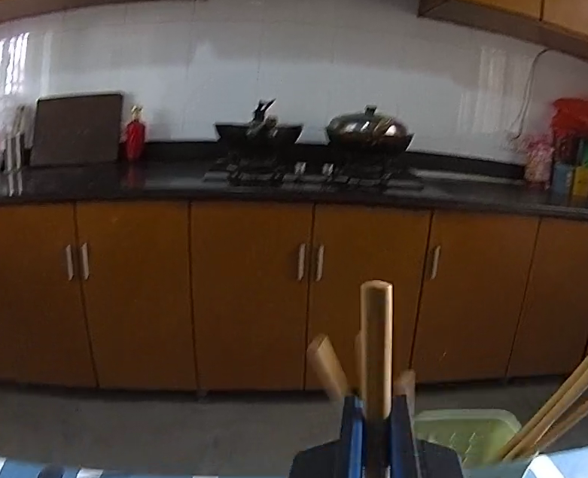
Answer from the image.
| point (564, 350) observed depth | 1.6 m |
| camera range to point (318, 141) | 1.9 m |
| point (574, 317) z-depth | 1.6 m |
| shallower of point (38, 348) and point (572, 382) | point (572, 382) |
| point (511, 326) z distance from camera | 1.5 m |
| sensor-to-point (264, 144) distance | 1.5 m |
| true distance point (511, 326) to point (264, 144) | 1.1 m |
